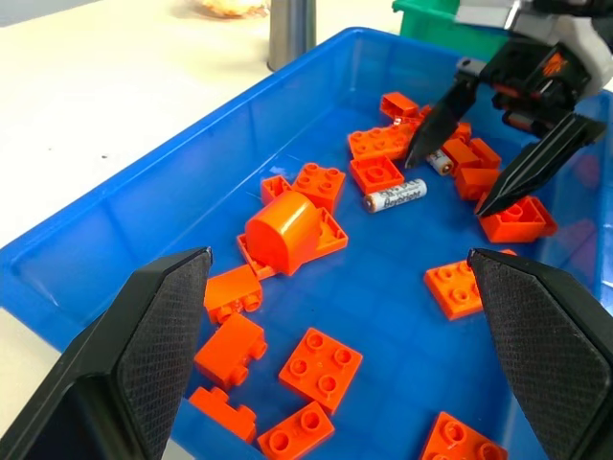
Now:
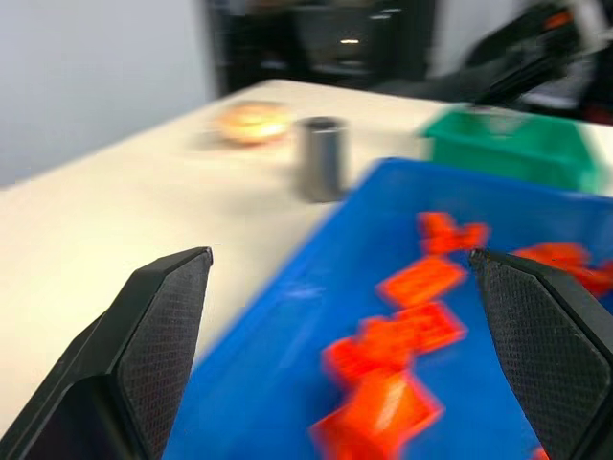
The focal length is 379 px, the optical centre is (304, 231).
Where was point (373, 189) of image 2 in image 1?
[338, 57]
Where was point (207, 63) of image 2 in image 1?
out of view
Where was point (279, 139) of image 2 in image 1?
[256, 13]
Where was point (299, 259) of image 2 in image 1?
[248, 100]
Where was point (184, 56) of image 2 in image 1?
out of view
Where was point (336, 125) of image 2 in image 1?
out of view
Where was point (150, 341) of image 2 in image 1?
on the gripper
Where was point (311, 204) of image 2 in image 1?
hidden
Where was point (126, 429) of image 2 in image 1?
on the gripper
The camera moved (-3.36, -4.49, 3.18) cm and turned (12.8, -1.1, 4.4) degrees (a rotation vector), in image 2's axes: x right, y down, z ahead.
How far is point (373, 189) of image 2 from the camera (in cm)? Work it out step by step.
Match in image 1: (338, 57)
Lens distortion: small
With the camera's turn undone = (338, 57) rotated by (-12.8, 1.1, -4.4) degrees = (333, 149)
Parallax in x = 333 - 373 = -40 px
Pixels from centre = 333 - 304 = 29 px
Depth = (focal length · move right - pixels from centre · move ahead) / parallax = (379 · (-3.36) - 29 · 3.18) / (-40) = (-1273.44 - 92.22) / (-40) = -1365.66 / (-40) = 34.1 cm
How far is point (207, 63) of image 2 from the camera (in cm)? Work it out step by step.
Match in image 1: out of view, so can't triangulate
Depth by eye ≈ 91.6 cm
